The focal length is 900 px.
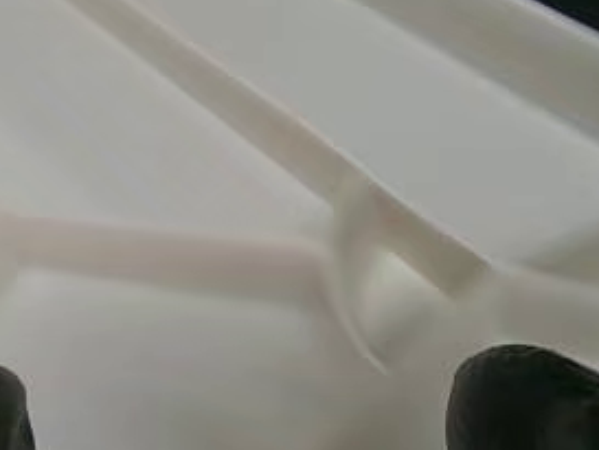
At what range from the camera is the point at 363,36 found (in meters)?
0.214

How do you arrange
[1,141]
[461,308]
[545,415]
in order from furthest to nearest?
1. [1,141]
2. [461,308]
3. [545,415]

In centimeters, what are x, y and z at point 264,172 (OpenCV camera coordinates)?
(-0.8, -1.1, 20.1)

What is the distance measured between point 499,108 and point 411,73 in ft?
0.070

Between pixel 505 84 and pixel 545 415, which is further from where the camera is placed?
pixel 505 84

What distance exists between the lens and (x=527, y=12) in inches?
7.73

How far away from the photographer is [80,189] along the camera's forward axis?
0.212 metres

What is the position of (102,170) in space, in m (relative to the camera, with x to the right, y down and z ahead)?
(-0.047, -0.013, 0.213)

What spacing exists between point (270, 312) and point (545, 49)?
7.6cm

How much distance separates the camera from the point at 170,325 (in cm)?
18.9

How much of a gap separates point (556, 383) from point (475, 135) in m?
0.110

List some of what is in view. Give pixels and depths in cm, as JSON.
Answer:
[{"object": "ribs", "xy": [115, 249], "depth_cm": 20.1}]

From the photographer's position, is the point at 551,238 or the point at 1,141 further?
the point at 1,141

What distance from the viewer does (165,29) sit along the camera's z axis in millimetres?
228

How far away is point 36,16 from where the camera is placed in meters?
0.245

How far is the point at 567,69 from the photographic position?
19.0cm

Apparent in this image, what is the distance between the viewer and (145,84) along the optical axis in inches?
8.74

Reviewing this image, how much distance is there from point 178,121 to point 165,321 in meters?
0.051
